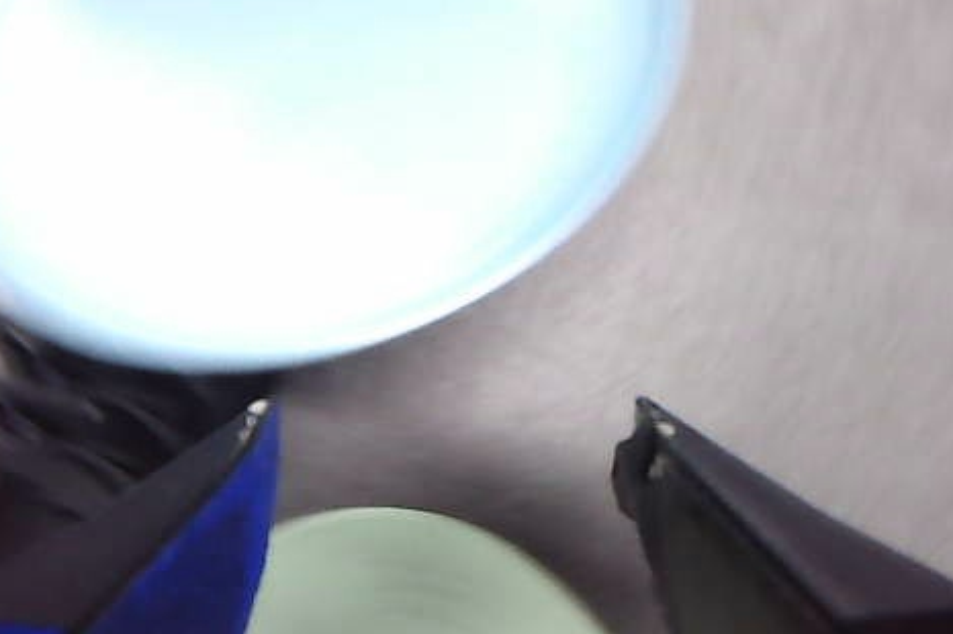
Input: How far to the left or right of where the gripper is pointing is the green plate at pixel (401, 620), in millimeters? Number only. Use signs: + is left.
Output: +18
Input: What's the approach-axis offset to the green plate from the fingertips, in millimeters? Number only.
Output: 133
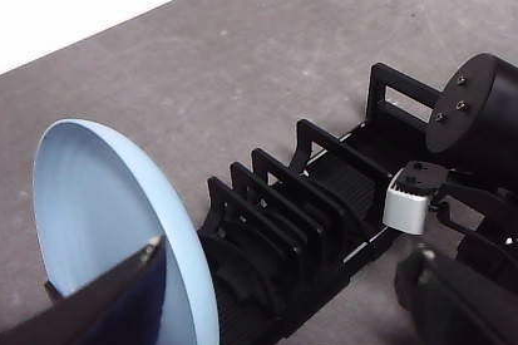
Input: How far to the left or right of where the gripper is pointing is the blue plate at pixel (105, 200), in millimeters? Number only. Positive means left.
Output: +122
Input: What's the approach-axis offset to the blue plate at pixel (105, 200) from the fingertips, in millimeters? Number only.
Output: 232
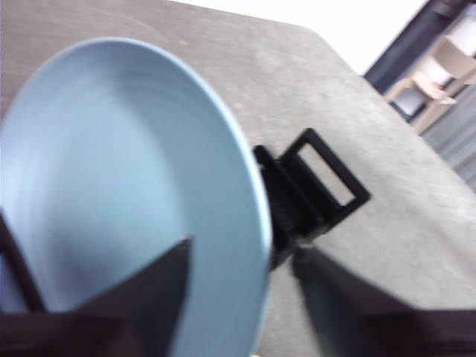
Input: How far to the left or right of where the gripper is pointing is the blue plate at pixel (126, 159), in millimeters? Number only. Use signs: + is left.
Output: +67
Input: What's the approach-axis offset to the blue plate from the fingertips, in millimeters? Number only.
Output: 71
